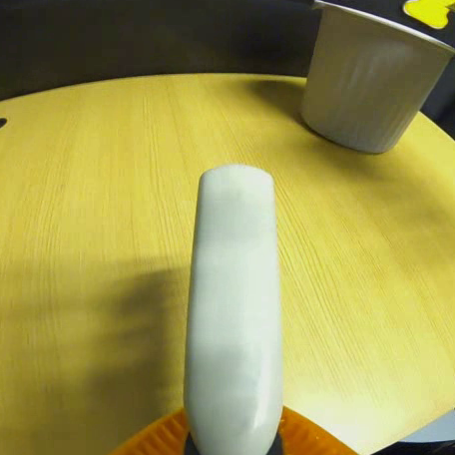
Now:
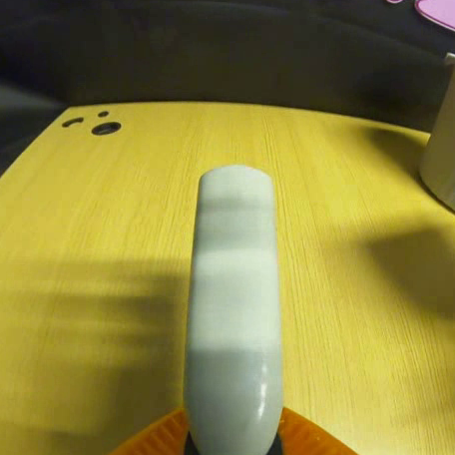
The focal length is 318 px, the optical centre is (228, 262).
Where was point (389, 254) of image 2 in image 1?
hidden
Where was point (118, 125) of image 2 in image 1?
[5, 120]
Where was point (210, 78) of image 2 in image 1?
[87, 60]
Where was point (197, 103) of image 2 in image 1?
[78, 86]
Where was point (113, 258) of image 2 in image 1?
[8, 247]
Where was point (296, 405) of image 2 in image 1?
hidden
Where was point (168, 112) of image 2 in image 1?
[51, 100]
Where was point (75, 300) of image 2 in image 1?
out of view
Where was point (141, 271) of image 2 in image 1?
[33, 254]
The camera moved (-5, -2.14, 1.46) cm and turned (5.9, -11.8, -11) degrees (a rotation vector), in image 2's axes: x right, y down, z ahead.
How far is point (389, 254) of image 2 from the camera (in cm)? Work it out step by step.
Match in image 1: hidden, so can't triangulate
Depth by eye ≈ 33.4 cm
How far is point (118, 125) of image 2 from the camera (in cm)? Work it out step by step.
Match in image 1: (5, 120)
Lens distortion: too large to triangulate
Depth by eye ≈ 51.6 cm
